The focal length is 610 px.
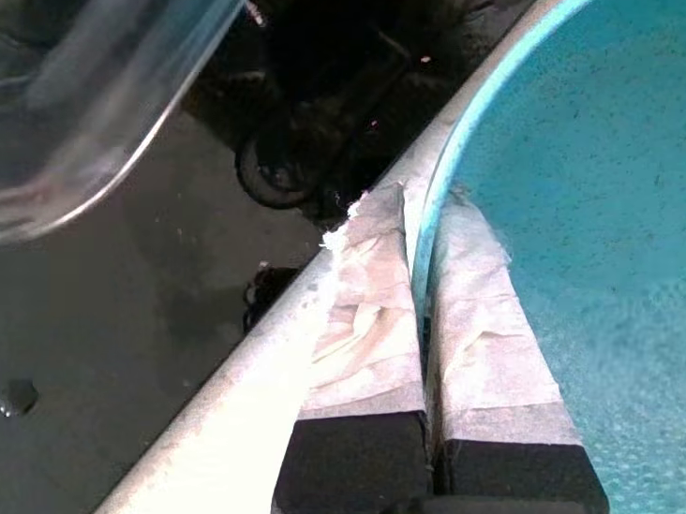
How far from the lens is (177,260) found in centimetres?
16.8

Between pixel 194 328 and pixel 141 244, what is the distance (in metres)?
0.027

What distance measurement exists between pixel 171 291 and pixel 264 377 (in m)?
0.035

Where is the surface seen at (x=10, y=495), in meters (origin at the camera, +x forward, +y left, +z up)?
(0.172, 0.093, -0.067)

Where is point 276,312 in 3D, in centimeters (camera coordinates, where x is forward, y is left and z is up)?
(16.5, 1.8, -1.5)

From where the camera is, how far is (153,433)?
170mm

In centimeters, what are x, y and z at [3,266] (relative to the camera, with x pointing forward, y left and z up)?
(16.5, 9.2, -0.2)

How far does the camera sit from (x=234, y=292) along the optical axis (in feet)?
0.550

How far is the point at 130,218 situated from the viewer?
0.169m

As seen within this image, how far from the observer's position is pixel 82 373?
166mm

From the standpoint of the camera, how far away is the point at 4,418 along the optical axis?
6.61 inches

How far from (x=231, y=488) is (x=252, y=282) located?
0.196ft

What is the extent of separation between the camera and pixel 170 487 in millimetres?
175

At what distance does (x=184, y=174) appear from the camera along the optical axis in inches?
6.91

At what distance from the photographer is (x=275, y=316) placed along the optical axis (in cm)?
16.5
